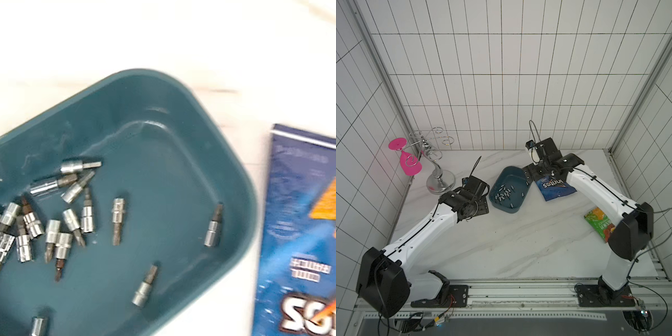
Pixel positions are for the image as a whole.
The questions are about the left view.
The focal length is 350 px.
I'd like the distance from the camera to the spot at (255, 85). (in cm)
Looks like 35.2 centimetres.
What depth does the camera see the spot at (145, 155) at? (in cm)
Roughly 33.0 centimetres from the viewpoint.
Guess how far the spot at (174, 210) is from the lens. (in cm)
Maybe 31.8 centimetres.
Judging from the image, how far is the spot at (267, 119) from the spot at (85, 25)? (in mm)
Looks like 201 millimetres.
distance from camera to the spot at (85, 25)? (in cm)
Looks like 37.0 centimetres.
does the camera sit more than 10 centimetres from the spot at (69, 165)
yep
